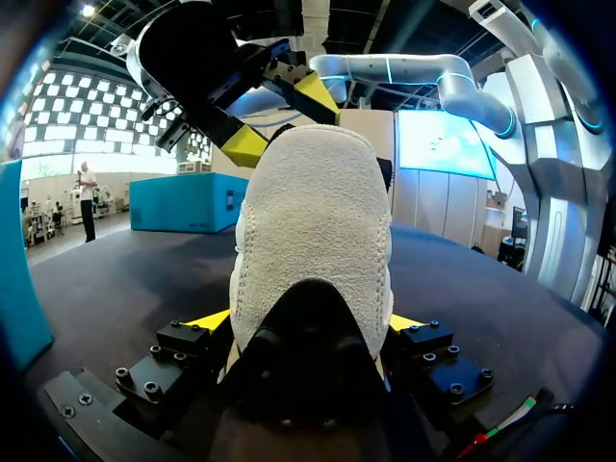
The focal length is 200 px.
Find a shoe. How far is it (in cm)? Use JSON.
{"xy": [315, 217], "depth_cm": 7.9}
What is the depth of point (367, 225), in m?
0.079
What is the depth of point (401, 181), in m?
2.048
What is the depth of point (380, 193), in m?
0.084
